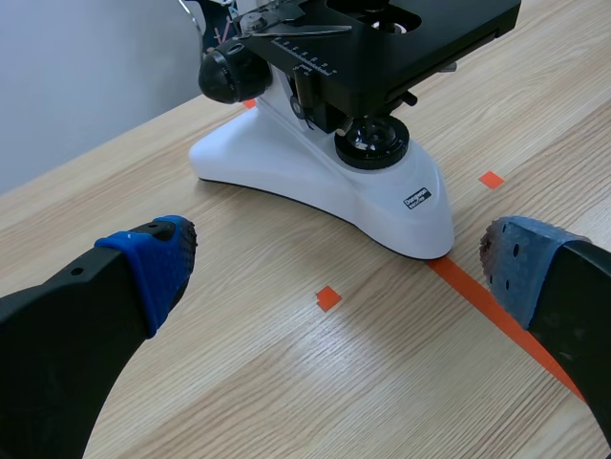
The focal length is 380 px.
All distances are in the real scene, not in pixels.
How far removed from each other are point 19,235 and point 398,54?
462 millimetres

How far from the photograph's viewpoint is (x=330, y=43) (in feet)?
0.772

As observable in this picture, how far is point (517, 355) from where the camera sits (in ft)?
0.941

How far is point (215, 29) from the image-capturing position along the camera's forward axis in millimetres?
1247

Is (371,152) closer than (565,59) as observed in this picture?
Yes

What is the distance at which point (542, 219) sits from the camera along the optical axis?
1.168ft

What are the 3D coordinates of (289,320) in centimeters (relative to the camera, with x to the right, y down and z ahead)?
(-1.7, 7.4, 32.9)

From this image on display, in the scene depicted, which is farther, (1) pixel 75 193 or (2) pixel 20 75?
(2) pixel 20 75

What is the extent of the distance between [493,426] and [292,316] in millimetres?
172

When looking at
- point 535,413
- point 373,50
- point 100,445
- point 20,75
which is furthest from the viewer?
point 20,75

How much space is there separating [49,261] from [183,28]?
4.039 ft

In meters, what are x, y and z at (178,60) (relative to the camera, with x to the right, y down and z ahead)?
(-0.484, -0.650, 1.381)

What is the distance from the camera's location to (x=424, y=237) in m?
0.320

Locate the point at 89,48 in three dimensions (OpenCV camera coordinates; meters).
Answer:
(-0.693, -0.593, 1.172)

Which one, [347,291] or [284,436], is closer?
[284,436]

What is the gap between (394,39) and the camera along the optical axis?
229mm

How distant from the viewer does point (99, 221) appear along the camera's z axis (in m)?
0.434

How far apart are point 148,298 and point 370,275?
0.269 meters

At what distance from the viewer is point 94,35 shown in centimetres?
116.3

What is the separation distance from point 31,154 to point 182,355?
1.234 m

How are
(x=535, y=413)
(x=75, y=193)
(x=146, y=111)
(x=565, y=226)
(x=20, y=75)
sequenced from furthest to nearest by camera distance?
(x=146, y=111)
(x=20, y=75)
(x=75, y=193)
(x=565, y=226)
(x=535, y=413)

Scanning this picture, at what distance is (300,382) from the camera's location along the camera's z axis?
0.296m

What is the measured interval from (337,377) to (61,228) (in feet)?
1.191
